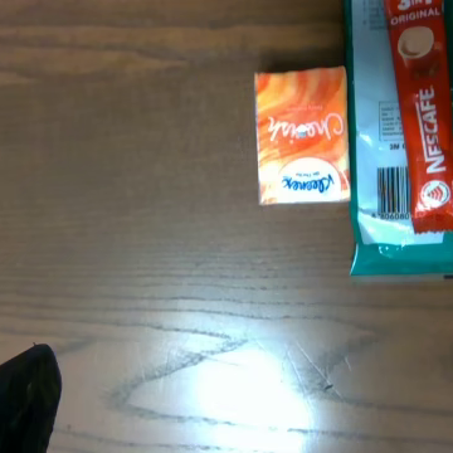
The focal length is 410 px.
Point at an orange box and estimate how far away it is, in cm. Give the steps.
Location: (301, 98)
Edge pixels: (300, 72), (306, 202)
Size in the image = sqrt((306 - 300)**2 + (202 - 72)**2) = 130 px
Real size ~ 7.1 cm
Distance from the camera = focal length * real size / size in the image = 410 * 7.1 / 130 = 22.4 cm
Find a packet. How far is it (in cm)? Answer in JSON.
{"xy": [441, 200], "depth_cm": 22.6}
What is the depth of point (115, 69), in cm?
26.3
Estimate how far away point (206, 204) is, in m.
0.266
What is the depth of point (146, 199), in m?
0.270
